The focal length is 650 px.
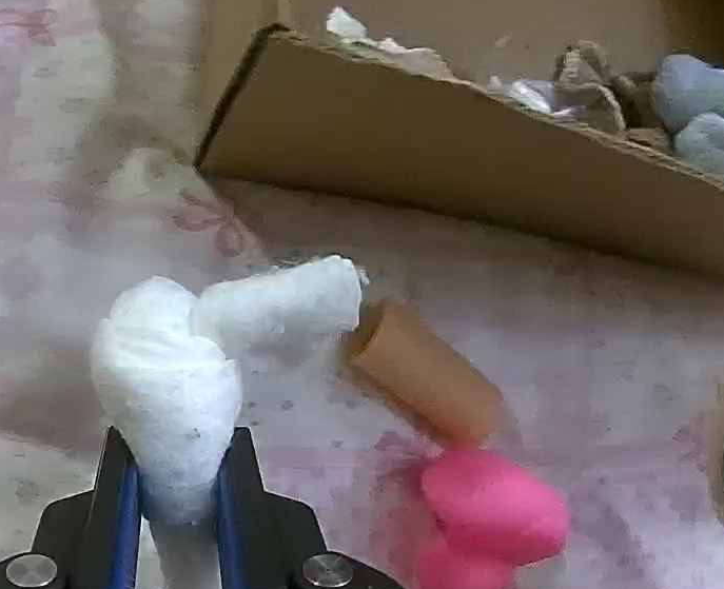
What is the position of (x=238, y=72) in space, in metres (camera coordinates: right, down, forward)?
(-0.023, -0.043, 0.120)

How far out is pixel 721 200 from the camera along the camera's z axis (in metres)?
0.15

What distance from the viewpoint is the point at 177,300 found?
0.361 feet

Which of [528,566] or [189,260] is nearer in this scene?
[189,260]

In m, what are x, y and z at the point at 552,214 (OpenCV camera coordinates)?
(0.059, -0.023, 0.191)

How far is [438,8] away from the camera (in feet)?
0.76

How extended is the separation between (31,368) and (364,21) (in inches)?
6.34

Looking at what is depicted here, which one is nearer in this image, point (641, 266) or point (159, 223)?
point (159, 223)

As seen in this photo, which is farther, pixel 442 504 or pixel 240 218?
pixel 240 218

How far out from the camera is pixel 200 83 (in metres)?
0.19

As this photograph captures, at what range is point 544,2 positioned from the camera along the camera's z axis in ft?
0.83

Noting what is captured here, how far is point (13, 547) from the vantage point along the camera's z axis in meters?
0.13

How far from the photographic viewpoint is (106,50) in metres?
0.18

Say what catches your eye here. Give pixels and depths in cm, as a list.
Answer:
- white fluffy wad (169, 389): 10.0 cm
- cardboard box (531, 180): 16.1 cm
- tan foam cylinder (426, 380): 18.2 cm

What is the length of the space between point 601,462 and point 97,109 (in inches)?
7.89

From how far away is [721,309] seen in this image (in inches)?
9.81

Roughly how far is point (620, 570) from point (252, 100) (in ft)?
0.64

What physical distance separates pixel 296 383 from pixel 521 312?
0.08m
